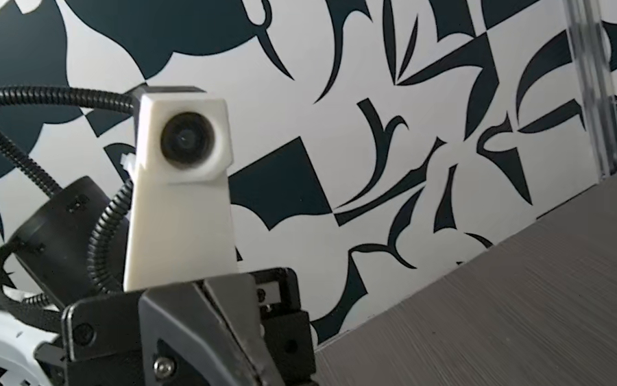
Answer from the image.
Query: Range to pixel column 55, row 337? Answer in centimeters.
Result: 30.8
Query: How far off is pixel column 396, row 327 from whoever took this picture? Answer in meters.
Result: 0.711
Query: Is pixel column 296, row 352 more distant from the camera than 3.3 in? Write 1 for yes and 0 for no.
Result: 1
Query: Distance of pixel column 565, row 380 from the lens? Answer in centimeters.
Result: 53.9
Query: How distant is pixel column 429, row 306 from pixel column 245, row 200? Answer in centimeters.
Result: 32.0
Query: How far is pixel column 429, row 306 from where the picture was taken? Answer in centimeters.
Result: 72.0
